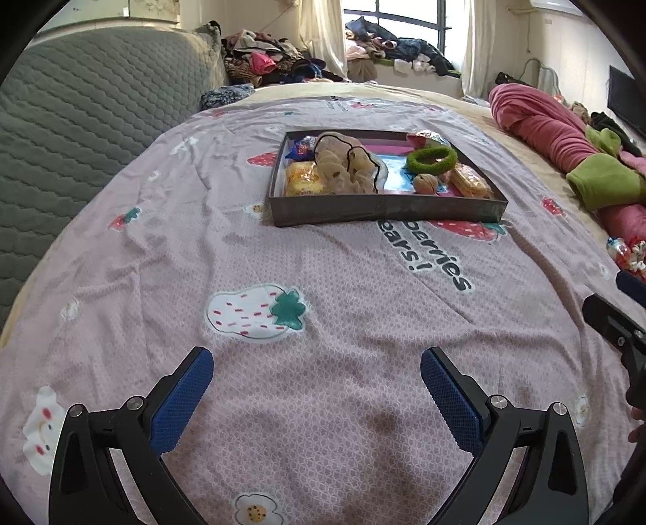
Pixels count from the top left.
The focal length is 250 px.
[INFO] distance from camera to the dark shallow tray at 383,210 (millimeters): 260
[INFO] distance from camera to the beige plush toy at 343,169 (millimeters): 264
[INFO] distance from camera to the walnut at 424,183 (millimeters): 277
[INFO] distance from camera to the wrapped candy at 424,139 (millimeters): 338
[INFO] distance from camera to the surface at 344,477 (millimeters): 103
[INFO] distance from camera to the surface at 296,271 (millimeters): 213
